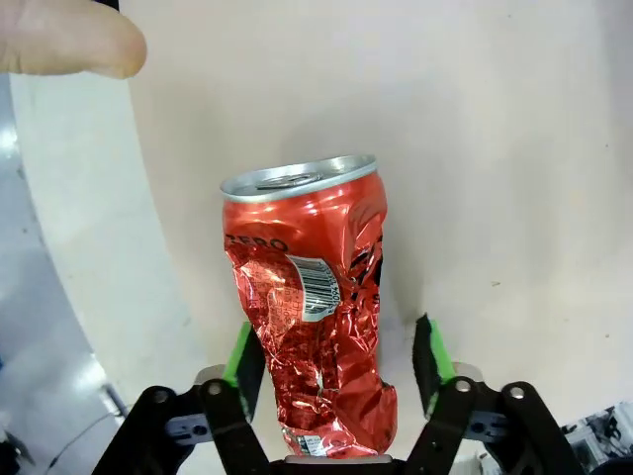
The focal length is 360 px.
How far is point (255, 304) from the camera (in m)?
0.118
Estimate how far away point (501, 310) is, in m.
0.155
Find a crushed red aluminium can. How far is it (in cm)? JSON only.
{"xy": [308, 317], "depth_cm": 11.4}
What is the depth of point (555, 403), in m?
0.179
